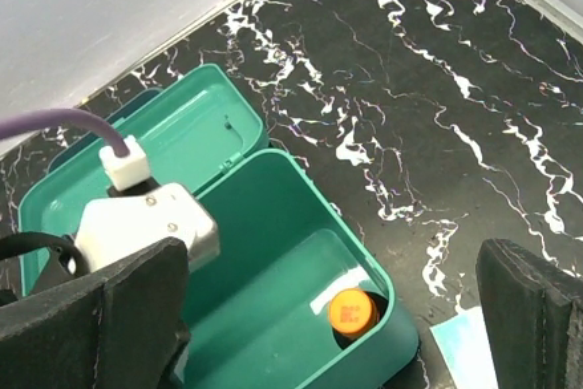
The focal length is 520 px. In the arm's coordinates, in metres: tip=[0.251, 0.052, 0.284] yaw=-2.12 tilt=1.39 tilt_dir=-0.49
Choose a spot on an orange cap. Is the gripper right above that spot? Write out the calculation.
Orange cap: pixel (353, 316)
Spot straight below the gripper: (452, 382)
Error right in the image ≈ -0.045 m
Error up in the image ≈ 0.028 m
Image right, in the arm's axes = (cos(yaw), sin(yaw)) = (cos(-2.12), sin(-2.12)) = (-0.522, -0.853)
Image up, in the arm's axes = (-sin(yaw), cos(yaw)) = (0.853, -0.522)
Move = error right * image right + error up * image up = -0.045 * (-0.522, -0.853) + 0.028 * (0.853, -0.522) = (0.047, 0.024) m
New position = tip + move = (0.251, 0.052) + (0.047, 0.024) = (0.298, 0.076) m
Length of the move = sqrt(0.047^2 + 0.024^2) = 0.053 m
Lined up (within 0.02 m)? 0.053 >= 0.02, so no
